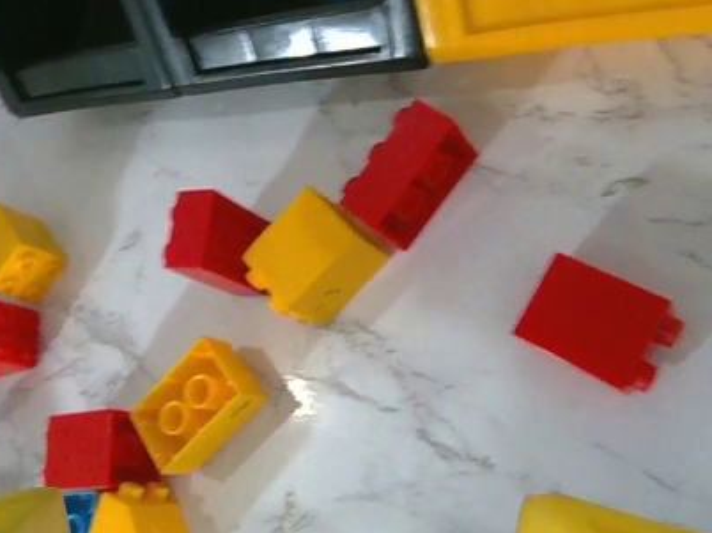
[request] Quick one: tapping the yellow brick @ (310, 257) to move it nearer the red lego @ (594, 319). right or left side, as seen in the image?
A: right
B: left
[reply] B
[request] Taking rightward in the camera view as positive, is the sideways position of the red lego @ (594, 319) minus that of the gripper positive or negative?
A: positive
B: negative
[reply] A
